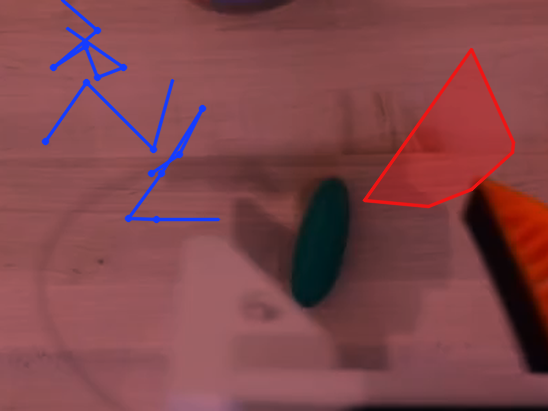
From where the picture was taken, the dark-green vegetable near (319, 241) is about 13 in away.
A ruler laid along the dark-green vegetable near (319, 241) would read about 4 in.
